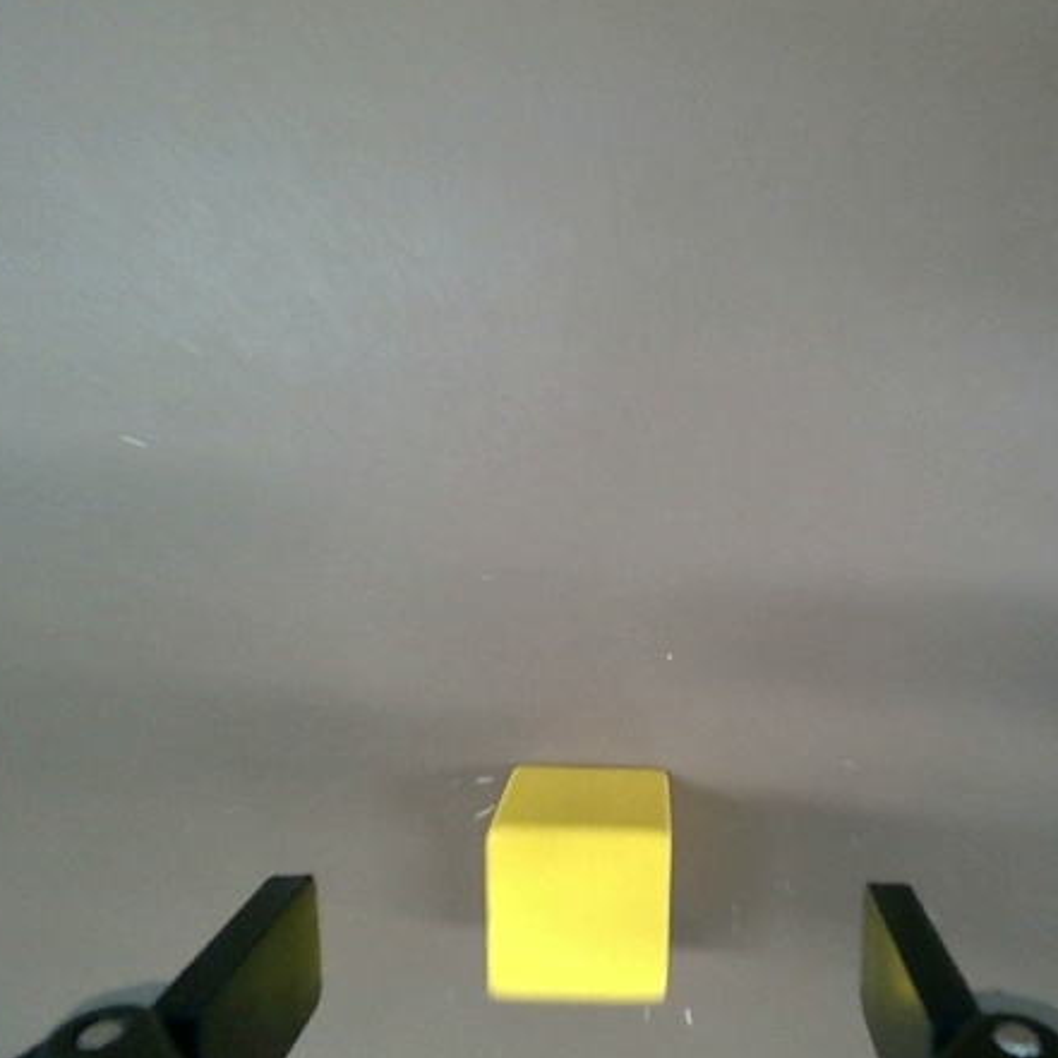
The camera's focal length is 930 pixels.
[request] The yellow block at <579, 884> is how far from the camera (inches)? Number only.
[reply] 9.7
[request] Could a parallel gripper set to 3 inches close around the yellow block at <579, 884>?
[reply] Yes
